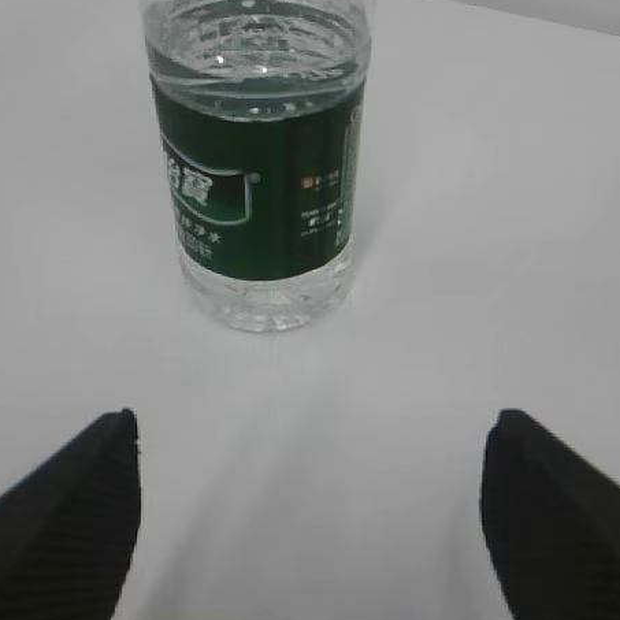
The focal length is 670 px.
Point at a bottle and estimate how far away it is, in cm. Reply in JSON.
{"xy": [259, 73], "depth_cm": 16.3}
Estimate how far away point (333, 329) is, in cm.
22.4
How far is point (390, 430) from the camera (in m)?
0.197
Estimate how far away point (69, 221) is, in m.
0.258
